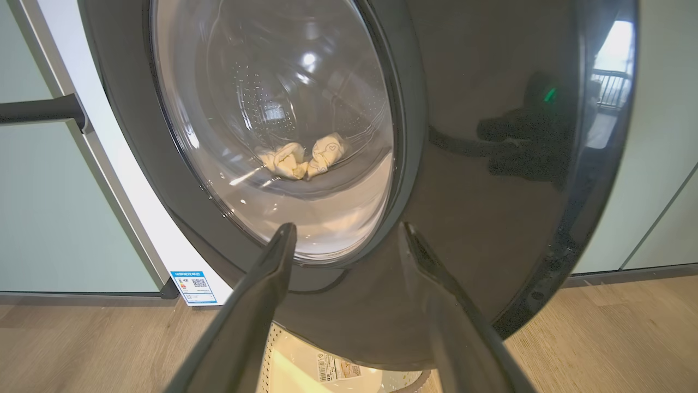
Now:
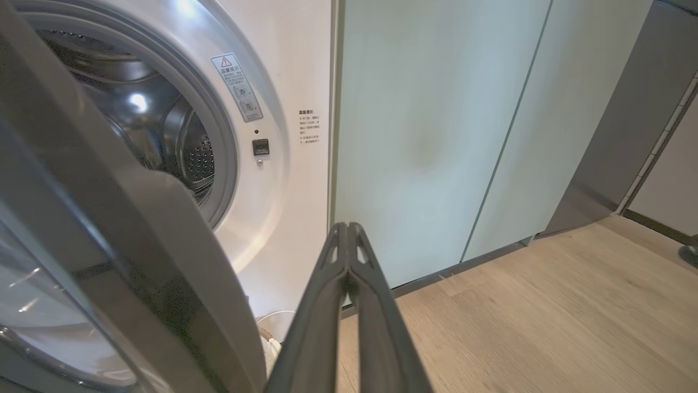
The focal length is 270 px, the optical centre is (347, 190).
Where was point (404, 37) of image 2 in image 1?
out of view
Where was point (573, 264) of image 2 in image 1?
out of view
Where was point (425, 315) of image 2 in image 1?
[563, 317]
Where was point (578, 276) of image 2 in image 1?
out of view
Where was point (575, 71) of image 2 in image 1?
out of view
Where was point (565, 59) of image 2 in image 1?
out of view
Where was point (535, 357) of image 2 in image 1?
out of view
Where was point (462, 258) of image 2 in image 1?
[623, 265]
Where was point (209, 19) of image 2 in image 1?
out of view
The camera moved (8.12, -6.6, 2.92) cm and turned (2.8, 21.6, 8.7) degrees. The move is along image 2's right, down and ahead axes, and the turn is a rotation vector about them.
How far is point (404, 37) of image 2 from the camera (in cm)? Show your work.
Match in image 1: out of view, so can't triangulate
Estimated depth: about 36.3 cm
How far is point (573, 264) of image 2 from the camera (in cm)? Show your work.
Match in image 1: out of view, so can't triangulate
Estimated depth: about 93.1 cm
